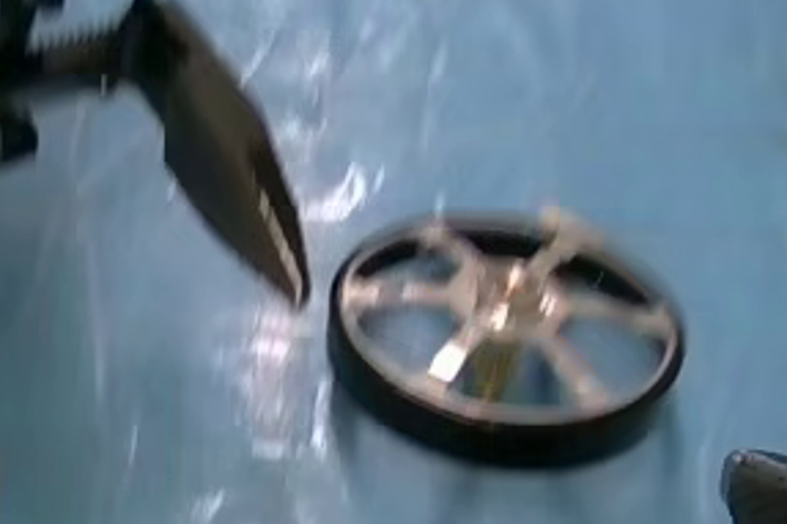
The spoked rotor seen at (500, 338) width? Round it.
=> 9 centimeters
